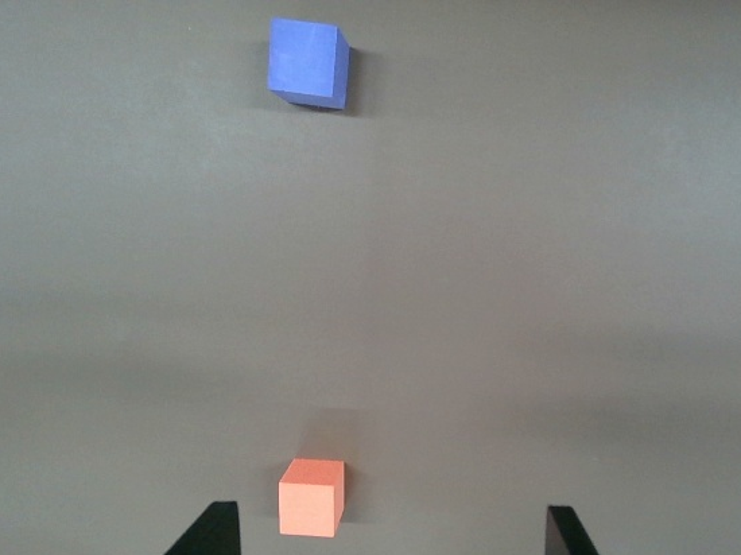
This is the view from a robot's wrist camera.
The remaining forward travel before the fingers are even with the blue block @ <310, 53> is 33.4 cm.
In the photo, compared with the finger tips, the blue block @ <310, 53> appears higher.
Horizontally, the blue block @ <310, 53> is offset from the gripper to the left.
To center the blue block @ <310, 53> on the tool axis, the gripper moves 9.5 cm to the left and 26.7 cm up.
